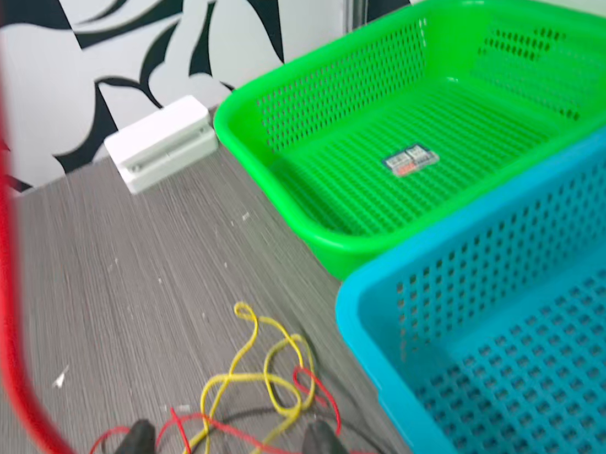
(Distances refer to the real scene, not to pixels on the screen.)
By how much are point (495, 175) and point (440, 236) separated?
0.073 meters

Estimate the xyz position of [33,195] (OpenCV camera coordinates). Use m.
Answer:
(-0.395, -0.043, 0.481)

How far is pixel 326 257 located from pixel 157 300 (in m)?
0.177

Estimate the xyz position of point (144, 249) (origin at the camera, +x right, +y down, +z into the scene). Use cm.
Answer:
(-18.5, 2.4, 40.4)

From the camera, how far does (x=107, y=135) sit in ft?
1.869

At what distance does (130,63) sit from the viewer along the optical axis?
1.747 feet

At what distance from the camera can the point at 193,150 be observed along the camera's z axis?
481mm

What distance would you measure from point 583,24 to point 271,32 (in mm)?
416

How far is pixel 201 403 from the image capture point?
0.952ft

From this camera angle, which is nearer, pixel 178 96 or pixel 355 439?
pixel 355 439

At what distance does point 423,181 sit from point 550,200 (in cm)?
14.1

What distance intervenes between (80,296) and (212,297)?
0.501ft

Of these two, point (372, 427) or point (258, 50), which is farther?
point (258, 50)

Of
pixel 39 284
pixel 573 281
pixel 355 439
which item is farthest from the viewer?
pixel 39 284

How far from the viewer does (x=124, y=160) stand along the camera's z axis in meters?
0.428

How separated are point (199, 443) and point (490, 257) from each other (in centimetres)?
24.7

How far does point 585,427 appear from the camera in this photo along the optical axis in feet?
0.900

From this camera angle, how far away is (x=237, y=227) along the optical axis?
16.26 inches

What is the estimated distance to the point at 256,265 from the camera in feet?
1.236

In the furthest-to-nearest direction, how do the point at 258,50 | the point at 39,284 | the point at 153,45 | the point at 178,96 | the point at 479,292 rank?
the point at 258,50, the point at 178,96, the point at 153,45, the point at 39,284, the point at 479,292

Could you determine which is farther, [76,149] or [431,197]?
[76,149]

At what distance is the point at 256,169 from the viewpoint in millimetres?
321

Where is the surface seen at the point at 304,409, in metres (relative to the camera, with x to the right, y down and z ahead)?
(-0.001, 0.129, 0.286)
